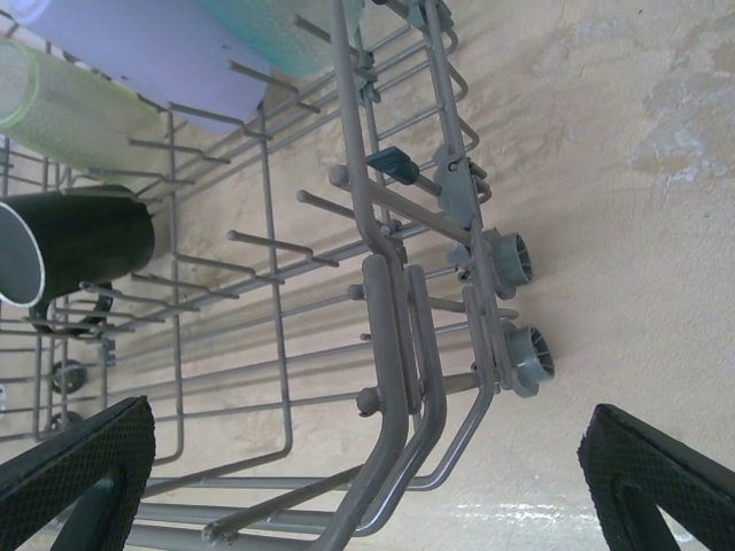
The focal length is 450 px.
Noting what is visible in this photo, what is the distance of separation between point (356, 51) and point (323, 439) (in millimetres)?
244

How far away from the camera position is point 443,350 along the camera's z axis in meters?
0.256

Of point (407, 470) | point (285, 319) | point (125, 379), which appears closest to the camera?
point (407, 470)

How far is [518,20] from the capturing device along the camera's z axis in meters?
0.260

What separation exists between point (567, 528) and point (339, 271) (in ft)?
0.628

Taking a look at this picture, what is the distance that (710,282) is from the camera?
0.193 meters

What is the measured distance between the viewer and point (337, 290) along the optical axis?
0.306m

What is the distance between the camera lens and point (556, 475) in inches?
8.50

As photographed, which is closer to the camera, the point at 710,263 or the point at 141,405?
the point at 141,405

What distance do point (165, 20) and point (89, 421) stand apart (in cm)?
24.8

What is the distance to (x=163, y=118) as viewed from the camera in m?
0.395

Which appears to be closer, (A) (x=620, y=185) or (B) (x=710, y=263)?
(B) (x=710, y=263)

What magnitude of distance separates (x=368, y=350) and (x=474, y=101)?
16.5cm

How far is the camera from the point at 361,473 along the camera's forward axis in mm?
98

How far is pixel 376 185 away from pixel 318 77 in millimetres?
260

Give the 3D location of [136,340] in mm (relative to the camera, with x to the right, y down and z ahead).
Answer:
(-221, 65, 434)

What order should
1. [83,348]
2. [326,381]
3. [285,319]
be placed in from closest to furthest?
[326,381] → [285,319] → [83,348]

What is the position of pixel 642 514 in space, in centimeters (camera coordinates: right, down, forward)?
(4.9, 4.3, 7.9)

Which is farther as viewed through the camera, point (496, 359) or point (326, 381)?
point (326, 381)

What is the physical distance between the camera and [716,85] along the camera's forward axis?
0.202m

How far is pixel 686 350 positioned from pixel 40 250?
1.233 ft

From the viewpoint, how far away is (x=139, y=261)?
38.7 cm

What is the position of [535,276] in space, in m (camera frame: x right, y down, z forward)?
(0.089, 0.002, 0.234)
